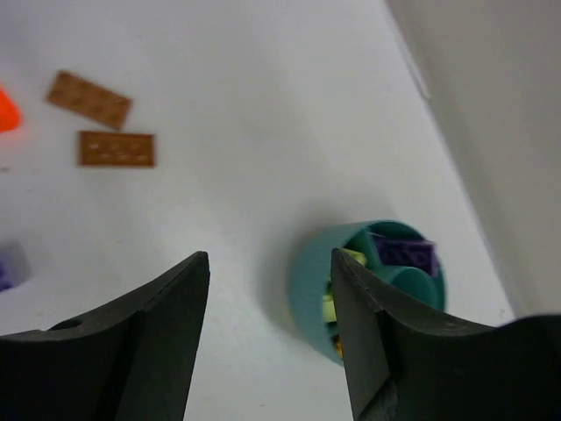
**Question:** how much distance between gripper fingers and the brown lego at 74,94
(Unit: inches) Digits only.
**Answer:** 10.5

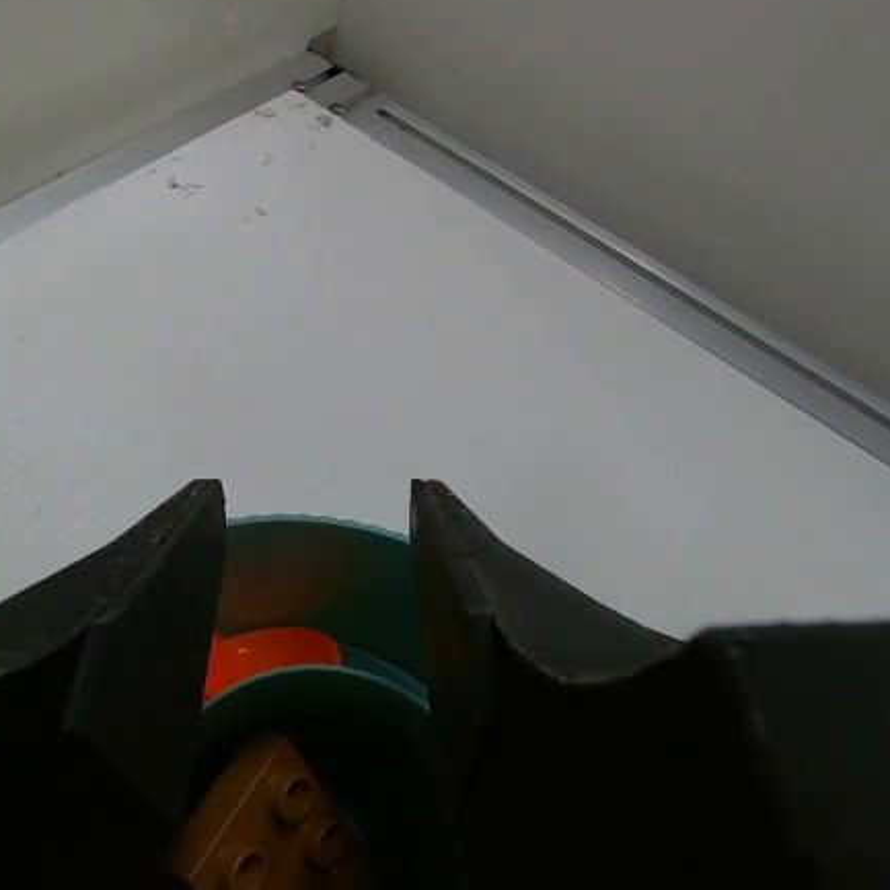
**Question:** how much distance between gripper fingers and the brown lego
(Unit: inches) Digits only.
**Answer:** 2.5

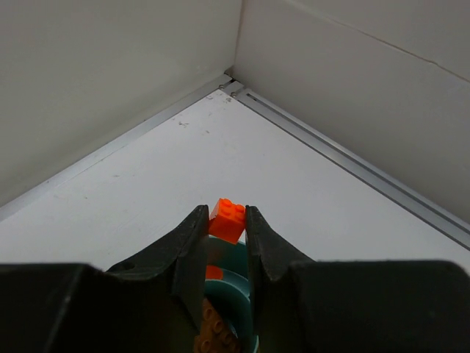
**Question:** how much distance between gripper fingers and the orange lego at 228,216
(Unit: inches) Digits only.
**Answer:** 0.2

